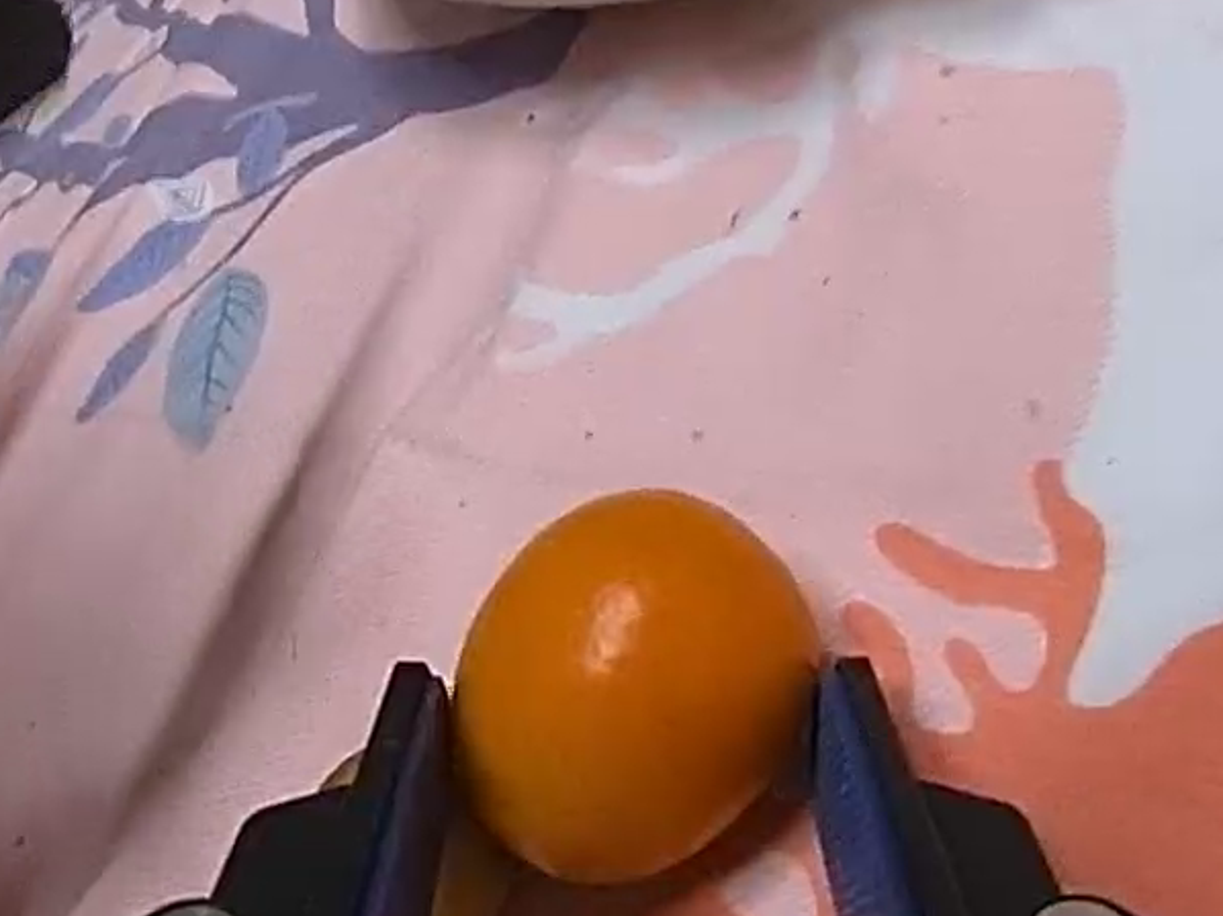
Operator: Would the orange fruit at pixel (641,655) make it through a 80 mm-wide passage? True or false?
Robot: true
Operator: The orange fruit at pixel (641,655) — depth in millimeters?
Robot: The depth of the orange fruit at pixel (641,655) is 114 mm.
